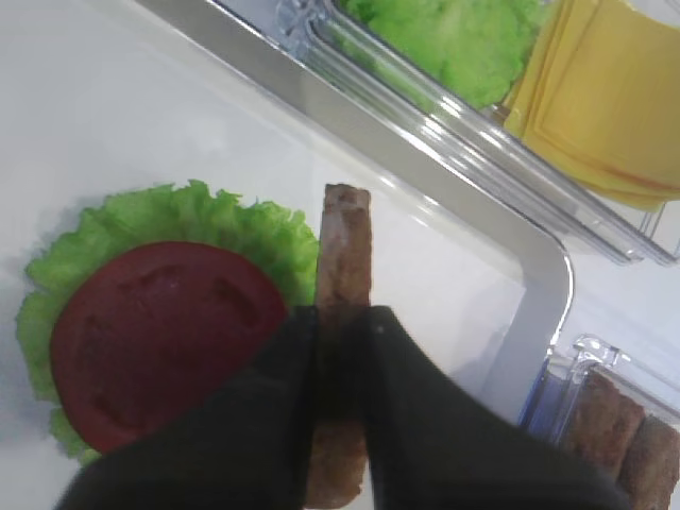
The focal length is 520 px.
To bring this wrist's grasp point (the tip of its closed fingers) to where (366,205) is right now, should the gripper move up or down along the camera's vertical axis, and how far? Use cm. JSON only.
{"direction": "up", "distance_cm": 3.4}

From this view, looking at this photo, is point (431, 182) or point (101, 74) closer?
point (101, 74)

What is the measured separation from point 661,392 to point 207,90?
1.011 feet

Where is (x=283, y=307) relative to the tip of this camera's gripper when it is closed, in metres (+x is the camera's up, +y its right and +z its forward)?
(-0.002, -0.023, 0.082)

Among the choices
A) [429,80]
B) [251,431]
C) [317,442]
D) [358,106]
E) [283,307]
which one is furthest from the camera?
[358,106]

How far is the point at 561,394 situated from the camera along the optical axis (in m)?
0.23

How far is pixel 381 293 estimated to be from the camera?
0.833ft

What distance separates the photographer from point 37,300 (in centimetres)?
18.3

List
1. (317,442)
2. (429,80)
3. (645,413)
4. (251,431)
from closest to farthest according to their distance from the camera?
(251,431) → (317,442) → (429,80) → (645,413)

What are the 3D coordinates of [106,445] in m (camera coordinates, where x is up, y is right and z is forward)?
(-0.072, -0.083, 0.183)

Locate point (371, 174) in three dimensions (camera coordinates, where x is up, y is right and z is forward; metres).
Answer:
(0.031, 0.014, 0.254)

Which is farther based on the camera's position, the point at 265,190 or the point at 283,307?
the point at 265,190

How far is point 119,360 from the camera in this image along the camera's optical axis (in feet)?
0.61

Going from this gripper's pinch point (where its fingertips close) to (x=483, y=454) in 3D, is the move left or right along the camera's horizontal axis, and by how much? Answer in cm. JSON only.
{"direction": "right", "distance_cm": 1.7}

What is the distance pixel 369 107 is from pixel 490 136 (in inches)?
2.14

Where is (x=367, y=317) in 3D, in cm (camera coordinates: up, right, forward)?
(-1.7, 0.5, 11.2)

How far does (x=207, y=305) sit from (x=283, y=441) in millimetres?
139

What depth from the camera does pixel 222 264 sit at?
0.648 ft

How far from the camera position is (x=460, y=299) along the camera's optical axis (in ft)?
0.88

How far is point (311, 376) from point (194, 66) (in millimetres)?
173

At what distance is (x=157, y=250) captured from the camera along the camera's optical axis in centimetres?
19.0

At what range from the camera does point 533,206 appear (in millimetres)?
236

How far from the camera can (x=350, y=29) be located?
0.18 metres

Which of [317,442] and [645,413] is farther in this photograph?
[645,413]

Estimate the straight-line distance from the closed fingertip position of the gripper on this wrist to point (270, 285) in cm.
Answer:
8.6

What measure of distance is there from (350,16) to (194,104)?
0.09 meters

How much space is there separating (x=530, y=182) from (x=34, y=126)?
20.2 centimetres
